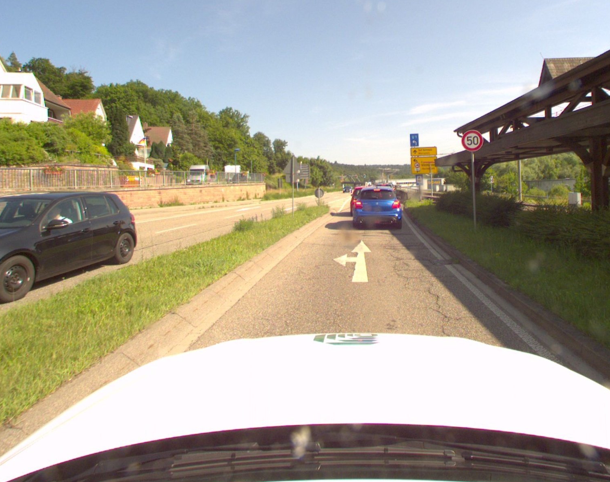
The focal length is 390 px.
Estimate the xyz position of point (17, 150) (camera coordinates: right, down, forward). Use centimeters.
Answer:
(-1714, -547, 2482)

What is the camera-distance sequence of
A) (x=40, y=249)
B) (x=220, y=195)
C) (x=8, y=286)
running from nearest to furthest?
1. (x=8, y=286)
2. (x=40, y=249)
3. (x=220, y=195)

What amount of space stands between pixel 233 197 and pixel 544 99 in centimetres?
2883

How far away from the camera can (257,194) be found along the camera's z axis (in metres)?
43.0

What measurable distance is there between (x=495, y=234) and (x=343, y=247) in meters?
3.82

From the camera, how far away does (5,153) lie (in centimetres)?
2430

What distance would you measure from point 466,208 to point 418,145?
12.3 m

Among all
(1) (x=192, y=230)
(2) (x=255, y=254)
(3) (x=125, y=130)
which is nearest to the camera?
(2) (x=255, y=254)

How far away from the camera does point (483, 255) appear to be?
6942 millimetres

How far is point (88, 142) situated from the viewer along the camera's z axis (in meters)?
32.1

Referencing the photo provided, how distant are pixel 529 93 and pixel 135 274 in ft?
40.6

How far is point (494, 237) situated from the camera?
8.87 metres

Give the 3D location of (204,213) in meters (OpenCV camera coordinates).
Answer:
(-5.36, -1.54, 21.96)

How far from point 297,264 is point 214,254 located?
1522mm

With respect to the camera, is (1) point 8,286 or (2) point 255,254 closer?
(1) point 8,286

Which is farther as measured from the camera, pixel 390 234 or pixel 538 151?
pixel 538 151

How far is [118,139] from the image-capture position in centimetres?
6293

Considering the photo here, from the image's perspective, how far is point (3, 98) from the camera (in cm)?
3278

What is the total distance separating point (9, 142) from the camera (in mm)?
24757

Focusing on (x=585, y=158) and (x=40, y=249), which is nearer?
(x=40, y=249)

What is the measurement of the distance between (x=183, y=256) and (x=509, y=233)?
7.75 meters

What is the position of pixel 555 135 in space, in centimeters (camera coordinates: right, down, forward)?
(676, -276, 975)

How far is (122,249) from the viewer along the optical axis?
8.29 meters
